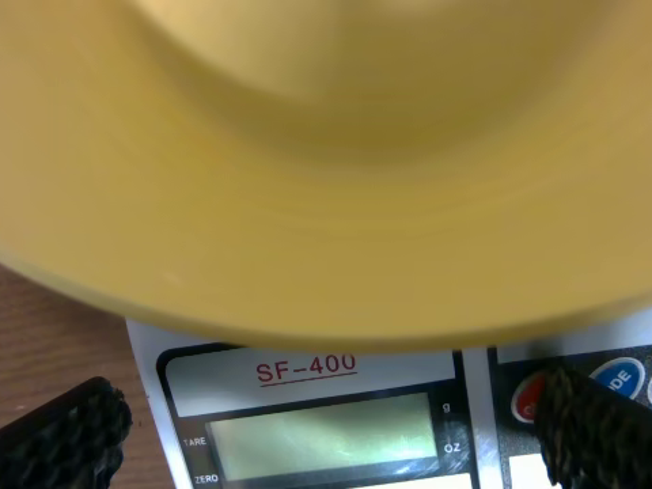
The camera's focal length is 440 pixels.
### Distance from the end of the fingers to the scale located at (302,370), please. (Unit: centimeters)
~1 cm

### Report the horizontal and vertical correction that brings the gripper in line with the bowl located at (328,163). (Unit: centimeters)
right: 0 cm, then up: 5 cm

